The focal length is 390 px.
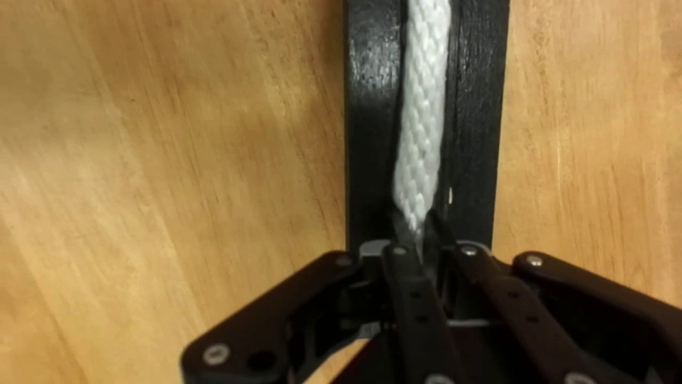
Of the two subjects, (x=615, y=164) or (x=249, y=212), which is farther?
(x=615, y=164)

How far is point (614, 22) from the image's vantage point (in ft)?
0.731

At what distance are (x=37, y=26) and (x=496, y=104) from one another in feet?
0.717

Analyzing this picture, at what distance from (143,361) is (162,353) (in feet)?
0.040

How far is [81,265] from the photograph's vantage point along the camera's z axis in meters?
0.218

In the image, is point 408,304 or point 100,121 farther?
point 100,121

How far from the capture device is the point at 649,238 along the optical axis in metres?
0.258

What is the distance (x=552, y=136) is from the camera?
23.4cm

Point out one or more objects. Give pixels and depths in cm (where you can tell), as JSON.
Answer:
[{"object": "bar", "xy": [373, 138], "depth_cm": 16.4}, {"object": "rope", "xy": [424, 101]}]

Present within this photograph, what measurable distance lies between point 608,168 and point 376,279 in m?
0.201

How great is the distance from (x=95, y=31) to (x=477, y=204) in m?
0.202

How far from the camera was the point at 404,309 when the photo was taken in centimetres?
9.1

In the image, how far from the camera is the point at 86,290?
0.222m

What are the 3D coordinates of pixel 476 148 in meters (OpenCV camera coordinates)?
(0.058, -0.020, 0.169)

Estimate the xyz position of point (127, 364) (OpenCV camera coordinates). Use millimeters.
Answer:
(-129, 102, 235)

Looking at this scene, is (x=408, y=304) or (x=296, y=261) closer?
(x=408, y=304)

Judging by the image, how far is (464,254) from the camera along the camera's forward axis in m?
0.126

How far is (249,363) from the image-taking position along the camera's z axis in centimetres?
8.3
